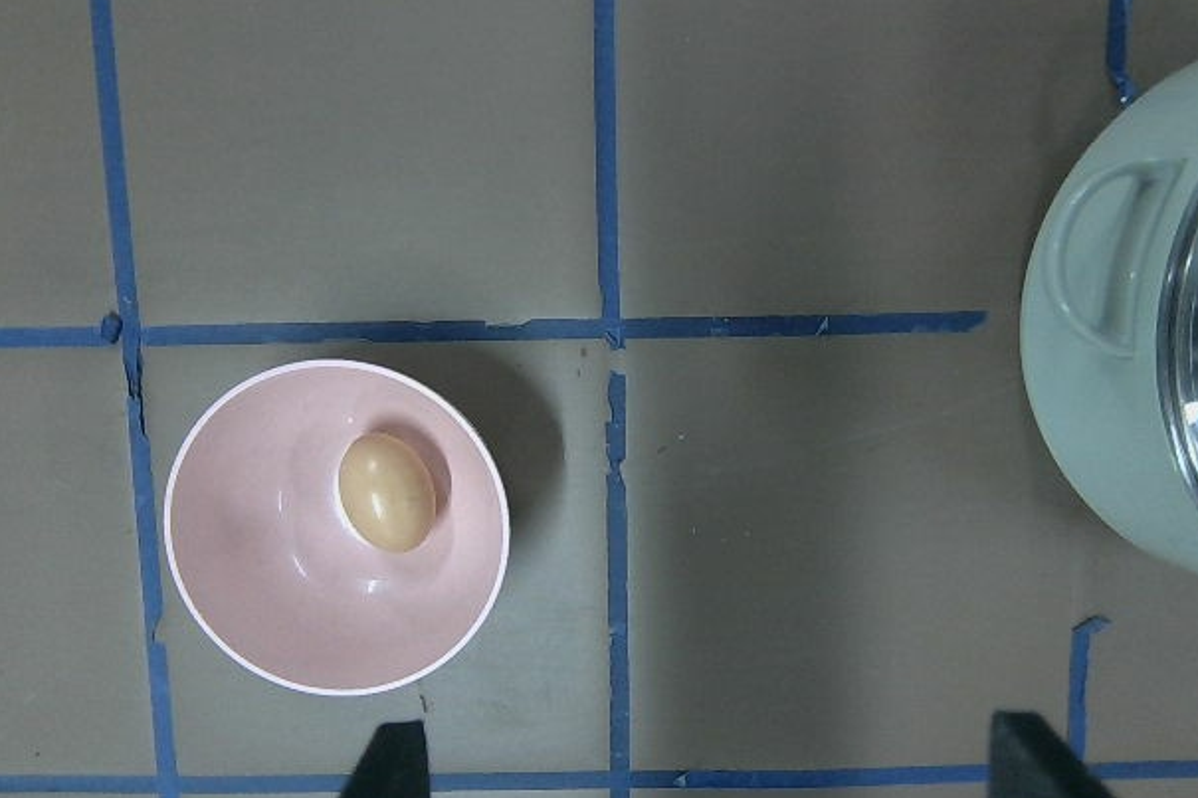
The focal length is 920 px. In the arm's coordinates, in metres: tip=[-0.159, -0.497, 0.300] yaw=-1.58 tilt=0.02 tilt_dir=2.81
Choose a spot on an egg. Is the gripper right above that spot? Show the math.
Egg: at (391, 494)
Going straight down, the gripper lands at: (659, 455)
Error right in the picture ≈ -0.125 m
Error up in the picture ≈ -0.011 m
Picture right, in the arm's axes = (cos(yaw), sin(yaw)) = (cos(-1.58), sin(-1.58)) = (-0.009, -1.000)
Picture up, in the arm's axes = (-sin(yaw), cos(yaw)) = (1.000, -0.009)
Move = error right × picture right + error up × picture up = -0.125 × (-0.009, -1.000) + (-0.011) × (1.000, -0.009) = (-0.010, 0.125) m
New position = tip + move = (-0.159, -0.497) + (-0.010, 0.125) = (-0.169, -0.372) m
Distance to move = √((-0.010)² + 0.125²) = 0.125 m
Lined up (within 0.02 m)? 0.125 ≥ 0.02, so no
